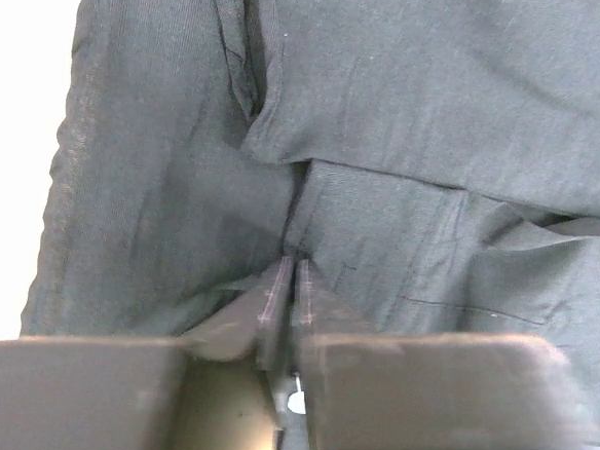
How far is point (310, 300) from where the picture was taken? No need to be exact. 10 cm
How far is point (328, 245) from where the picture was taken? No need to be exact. 15 cm
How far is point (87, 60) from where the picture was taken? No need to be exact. 11 cm
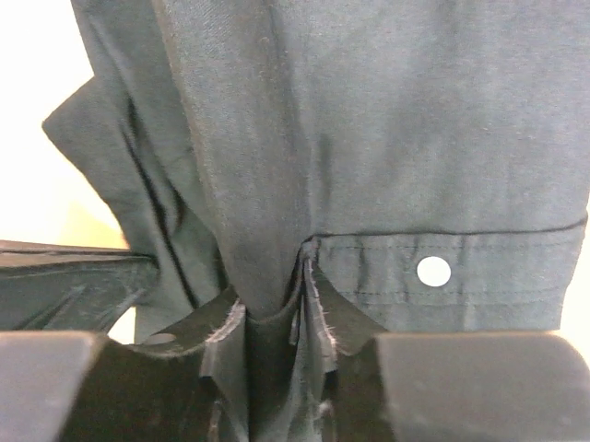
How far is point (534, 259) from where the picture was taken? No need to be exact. 15 cm
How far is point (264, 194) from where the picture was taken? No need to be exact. 10 cm
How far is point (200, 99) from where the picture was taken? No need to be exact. 9 cm
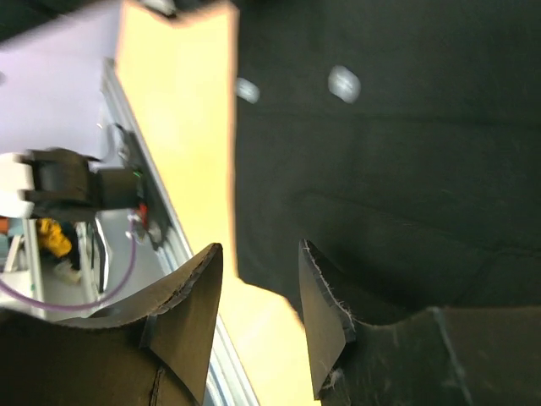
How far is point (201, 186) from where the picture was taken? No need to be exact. 36 cm
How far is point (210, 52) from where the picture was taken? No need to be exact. 32 cm
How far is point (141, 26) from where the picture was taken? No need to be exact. 47 cm
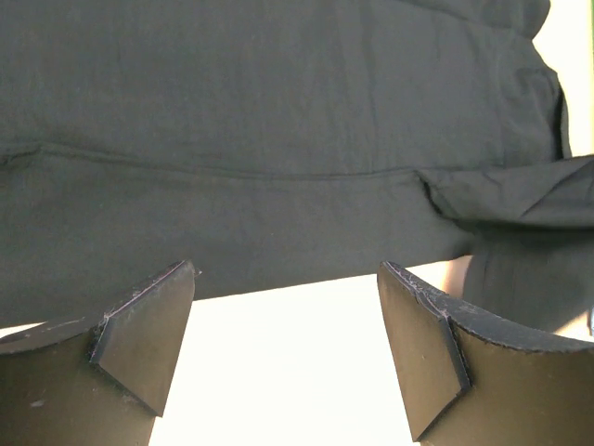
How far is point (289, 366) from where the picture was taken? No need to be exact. 29 cm
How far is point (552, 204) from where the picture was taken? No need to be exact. 36 cm
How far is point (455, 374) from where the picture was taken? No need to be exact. 8 cm
